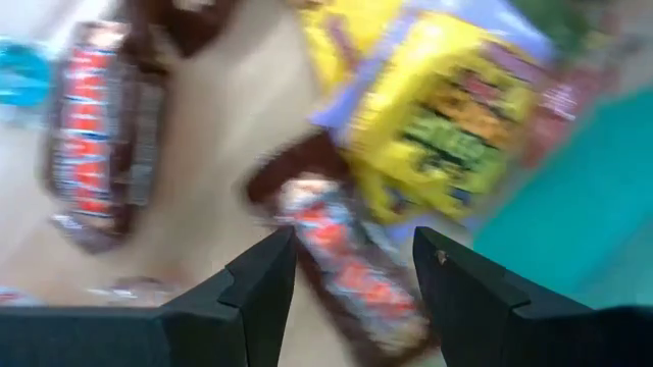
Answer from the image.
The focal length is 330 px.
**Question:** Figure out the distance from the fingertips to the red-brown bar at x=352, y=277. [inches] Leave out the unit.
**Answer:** 0.5

